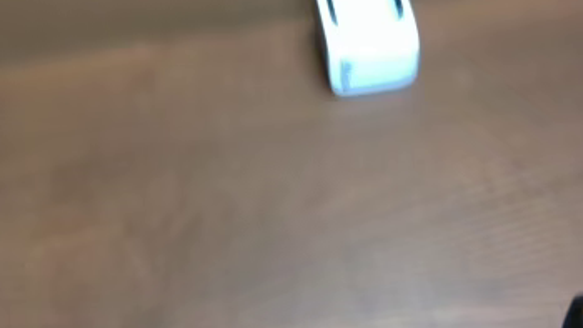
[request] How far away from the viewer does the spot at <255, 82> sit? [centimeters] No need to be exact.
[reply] 57
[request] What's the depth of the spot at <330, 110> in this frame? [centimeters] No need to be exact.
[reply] 54
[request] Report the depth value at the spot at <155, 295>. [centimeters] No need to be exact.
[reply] 43
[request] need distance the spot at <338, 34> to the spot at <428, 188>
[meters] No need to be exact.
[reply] 0.17
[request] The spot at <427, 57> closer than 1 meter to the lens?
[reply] Yes.
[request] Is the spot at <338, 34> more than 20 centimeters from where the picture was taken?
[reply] Yes.
